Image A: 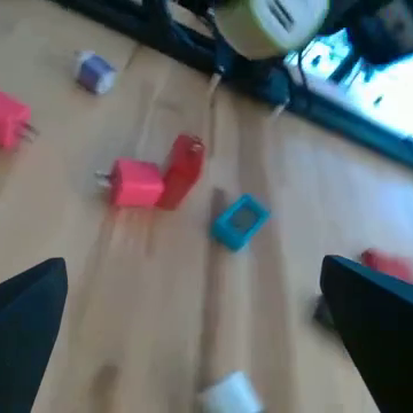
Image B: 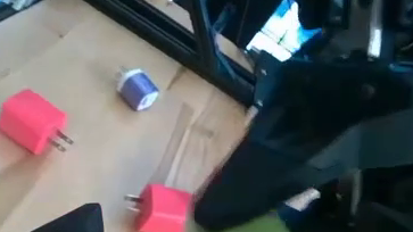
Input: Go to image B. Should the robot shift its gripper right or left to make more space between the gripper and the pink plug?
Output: right
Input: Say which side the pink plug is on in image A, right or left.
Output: left
